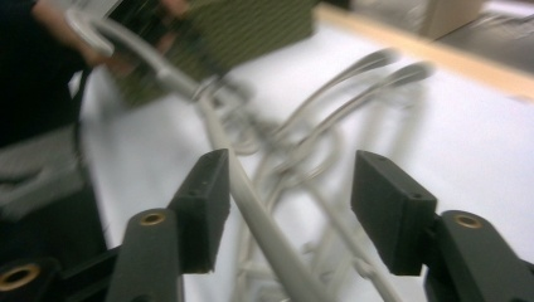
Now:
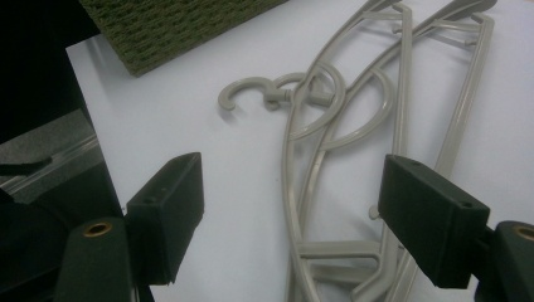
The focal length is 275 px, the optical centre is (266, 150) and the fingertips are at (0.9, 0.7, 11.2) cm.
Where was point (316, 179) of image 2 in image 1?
[269, 214]
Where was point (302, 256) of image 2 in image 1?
[248, 275]
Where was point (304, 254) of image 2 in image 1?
[249, 273]
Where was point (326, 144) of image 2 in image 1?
[282, 185]
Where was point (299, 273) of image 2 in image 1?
[240, 298]
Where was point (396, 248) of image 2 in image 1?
[318, 276]
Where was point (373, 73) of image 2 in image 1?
[330, 124]
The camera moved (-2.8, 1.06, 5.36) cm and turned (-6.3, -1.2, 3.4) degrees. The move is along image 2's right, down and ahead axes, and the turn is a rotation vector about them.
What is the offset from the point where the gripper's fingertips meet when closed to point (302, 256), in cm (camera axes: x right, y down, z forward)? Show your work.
Same point in image 1: (248, 275)
Lens distortion: small
Without the rotation = (248, 275) rotated by (6.3, 1.2, -3.4) degrees = (261, 241)
Disparity in x = 261 - 302 = -41 px
Pixels from centre = 261 - 266 = -5 px
Depth = (focal length * move right - pixels from centre * move ahead) / disparity = (275 * (-2.8) - (-5) * 5.36) / (-41) = (-770 - (-26.8)) / (-41) = -743.2 / (-41) = 18.1 cm
Right of the camera = (x - centre x) * depth / focal length = (302 - 266) * 18.1 / 275 = 2.4 cm
Down from the camera = (y - centre y) * depth / focal length = (256 - 150) * 18.1 / 275 = 7.0 cm
Offset = (right, down, depth) - fingertips = (2.4, 7.0, 18.1) - (0.9, 0.7, 11.2) = (1.5, 6.3, 6.9) cm
Between the fingers? no
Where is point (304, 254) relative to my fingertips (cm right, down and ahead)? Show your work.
Same point in image 1: (249, 273)
Lens distortion: small
Without the rotation = (249, 273) rotated by (6.3, 1.2, -3.4) degrees = (262, 239)
Disparity in x = 262 - 304 = -42 px
Pixels from centre = 262 - 266 = -4 px
Depth = (focal length * move right - pixels from centre * move ahead) / disparity = (275 * (-2.8) - (-4) * 5.36) / (-42) = (-770 - (-21.44)) / (-42) = -748.56 / (-42) = 17.8 cm
Right of the camera = (x - centre x) * depth / focal length = (304 - 266) * 17.8 / 275 = 2.5 cm
Down from the camera = (y - centre y) * depth / focal length = (254 - 150) * 17.8 / 275 = 6.7 cm
Offset = (right, down, depth) - fingertips = (2.5, 6.7, 17.8) - (0.9, 0.7, 11.2) = (1.6, 6.0, 6.6) cm
Between the fingers? no
